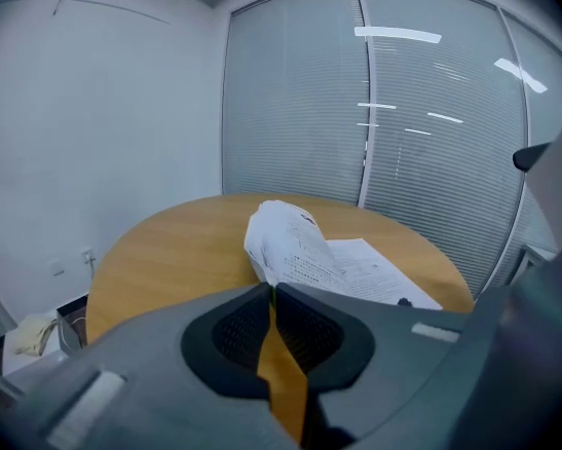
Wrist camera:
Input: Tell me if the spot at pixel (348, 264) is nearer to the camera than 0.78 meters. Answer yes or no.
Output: yes
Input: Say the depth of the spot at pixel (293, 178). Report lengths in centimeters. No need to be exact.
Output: 98 centimeters
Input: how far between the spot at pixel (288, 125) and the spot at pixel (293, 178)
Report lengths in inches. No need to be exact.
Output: 14 inches
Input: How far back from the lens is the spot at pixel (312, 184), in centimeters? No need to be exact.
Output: 94 centimeters
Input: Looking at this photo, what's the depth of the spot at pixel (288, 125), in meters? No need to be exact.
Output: 0.87 meters
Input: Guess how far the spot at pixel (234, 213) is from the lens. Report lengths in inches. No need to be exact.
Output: 22 inches
